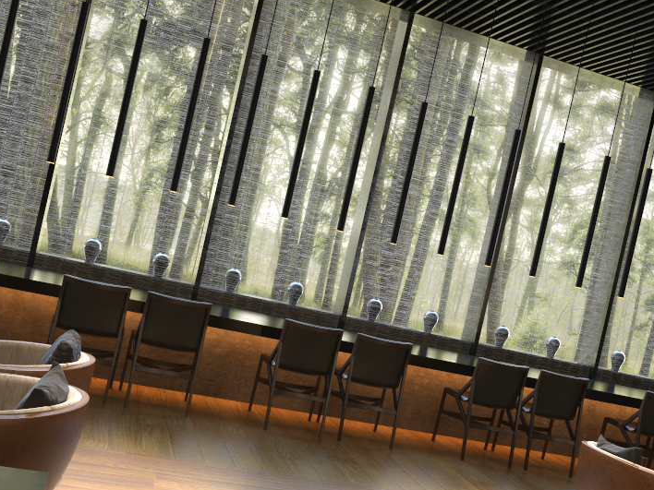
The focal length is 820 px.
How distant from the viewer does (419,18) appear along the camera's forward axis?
8.38 metres

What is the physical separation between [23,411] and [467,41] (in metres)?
6.76

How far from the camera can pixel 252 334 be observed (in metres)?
6.47

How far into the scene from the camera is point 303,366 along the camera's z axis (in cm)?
618

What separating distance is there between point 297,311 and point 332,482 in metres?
3.35

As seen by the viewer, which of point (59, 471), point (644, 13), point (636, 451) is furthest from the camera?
point (644, 13)

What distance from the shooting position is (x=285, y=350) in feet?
20.1

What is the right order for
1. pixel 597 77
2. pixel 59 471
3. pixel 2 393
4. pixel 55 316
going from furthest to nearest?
pixel 597 77 > pixel 55 316 > pixel 2 393 > pixel 59 471

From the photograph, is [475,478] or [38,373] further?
[475,478]

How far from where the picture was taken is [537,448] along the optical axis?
750 cm

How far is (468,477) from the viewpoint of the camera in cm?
585

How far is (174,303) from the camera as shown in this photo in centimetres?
582

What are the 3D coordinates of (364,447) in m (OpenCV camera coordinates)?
(0.28, 1.53, 6.11)

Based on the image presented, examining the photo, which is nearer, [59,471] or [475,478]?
[59,471]

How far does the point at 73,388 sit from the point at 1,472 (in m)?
0.90

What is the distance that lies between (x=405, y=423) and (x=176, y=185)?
2844 mm

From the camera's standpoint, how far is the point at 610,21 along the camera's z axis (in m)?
7.23

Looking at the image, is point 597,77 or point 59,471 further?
point 597,77

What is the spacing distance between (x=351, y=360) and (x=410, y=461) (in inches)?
34.5

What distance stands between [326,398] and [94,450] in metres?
2.05

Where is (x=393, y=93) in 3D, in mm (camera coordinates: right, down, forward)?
(668, -1525, 8279)

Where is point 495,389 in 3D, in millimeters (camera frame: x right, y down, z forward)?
(1368, 1177, 6553)

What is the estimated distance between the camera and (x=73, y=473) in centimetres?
410
